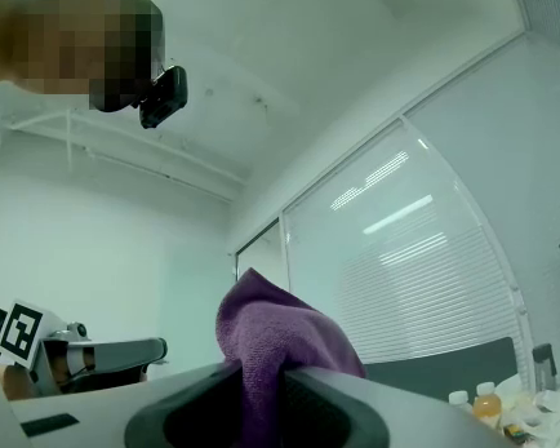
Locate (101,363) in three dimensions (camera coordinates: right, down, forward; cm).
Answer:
(-17.0, 12.5, 10.8)

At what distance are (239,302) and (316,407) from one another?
0.083 m

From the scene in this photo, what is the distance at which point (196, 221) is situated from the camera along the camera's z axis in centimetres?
252.3

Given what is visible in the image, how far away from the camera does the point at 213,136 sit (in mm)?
2576

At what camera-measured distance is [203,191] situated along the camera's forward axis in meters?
2.886

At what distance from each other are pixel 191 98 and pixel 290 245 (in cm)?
215.9

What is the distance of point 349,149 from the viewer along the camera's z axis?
60.06 inches

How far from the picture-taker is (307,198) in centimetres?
174.6

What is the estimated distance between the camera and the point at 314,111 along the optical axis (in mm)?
2165

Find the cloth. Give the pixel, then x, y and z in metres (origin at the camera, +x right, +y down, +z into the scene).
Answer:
[274, 337], at (-0.002, 0.061, 0.093)

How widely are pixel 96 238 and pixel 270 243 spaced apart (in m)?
1.934

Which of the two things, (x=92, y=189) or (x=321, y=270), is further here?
(x=92, y=189)

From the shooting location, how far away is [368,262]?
1.058 meters

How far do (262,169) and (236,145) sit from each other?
55.1 centimetres

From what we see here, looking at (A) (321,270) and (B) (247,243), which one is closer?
(A) (321,270)

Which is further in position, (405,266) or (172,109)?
(405,266)

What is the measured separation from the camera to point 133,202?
81.91 inches

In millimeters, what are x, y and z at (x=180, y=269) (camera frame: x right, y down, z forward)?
(-1148, 491, 2012)
